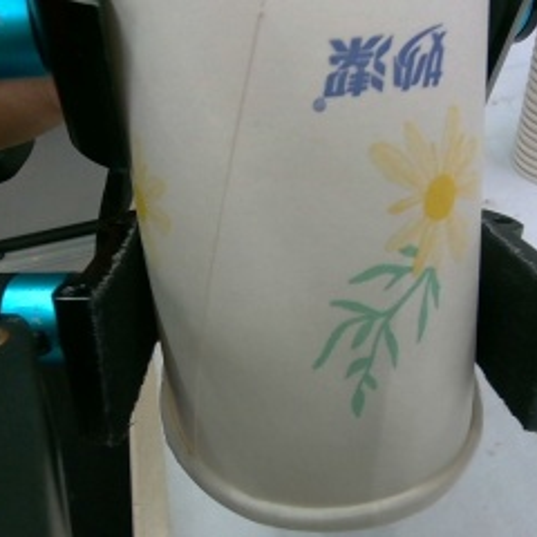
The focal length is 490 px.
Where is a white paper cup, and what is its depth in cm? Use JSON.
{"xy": [307, 159], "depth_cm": 6.7}
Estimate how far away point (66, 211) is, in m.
1.514
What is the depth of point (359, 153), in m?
0.067
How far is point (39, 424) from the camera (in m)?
0.056
